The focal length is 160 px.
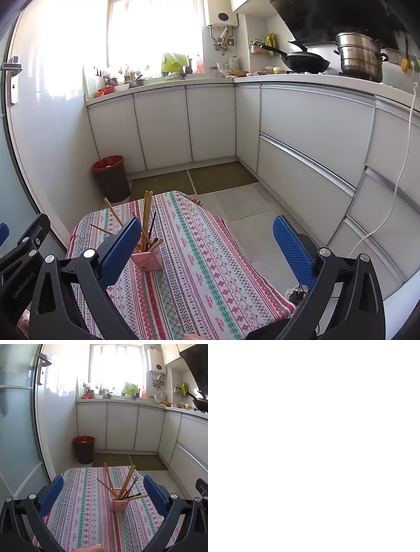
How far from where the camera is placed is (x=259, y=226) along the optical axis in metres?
0.85

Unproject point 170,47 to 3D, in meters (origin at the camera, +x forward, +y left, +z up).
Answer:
(1.401, 0.422, 1.350)

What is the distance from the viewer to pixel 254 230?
0.83 metres

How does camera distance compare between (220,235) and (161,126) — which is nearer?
(220,235)

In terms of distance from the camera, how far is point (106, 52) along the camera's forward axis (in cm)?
120.3

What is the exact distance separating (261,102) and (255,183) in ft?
1.98

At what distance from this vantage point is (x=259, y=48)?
121.6cm

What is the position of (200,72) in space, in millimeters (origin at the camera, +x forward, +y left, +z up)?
(1583, 100, 1070)

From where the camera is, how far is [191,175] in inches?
54.20

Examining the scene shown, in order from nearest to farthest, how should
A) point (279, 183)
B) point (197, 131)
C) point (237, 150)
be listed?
point (279, 183)
point (197, 131)
point (237, 150)

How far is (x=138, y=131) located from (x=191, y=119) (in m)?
0.43

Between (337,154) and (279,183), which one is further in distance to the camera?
(279,183)

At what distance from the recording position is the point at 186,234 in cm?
51.8

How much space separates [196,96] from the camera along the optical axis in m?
1.18

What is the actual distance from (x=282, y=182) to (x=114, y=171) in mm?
1083

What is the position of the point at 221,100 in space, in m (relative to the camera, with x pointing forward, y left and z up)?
(1.244, -0.095, 0.558)

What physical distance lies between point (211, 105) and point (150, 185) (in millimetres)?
818

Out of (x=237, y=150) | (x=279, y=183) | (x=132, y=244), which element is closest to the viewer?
(x=132, y=244)

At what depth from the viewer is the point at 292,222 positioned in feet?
2.76

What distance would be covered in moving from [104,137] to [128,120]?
10.03 inches

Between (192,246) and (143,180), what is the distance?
104.0cm

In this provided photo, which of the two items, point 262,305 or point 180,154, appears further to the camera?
point 180,154

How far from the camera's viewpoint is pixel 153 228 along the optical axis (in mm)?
544
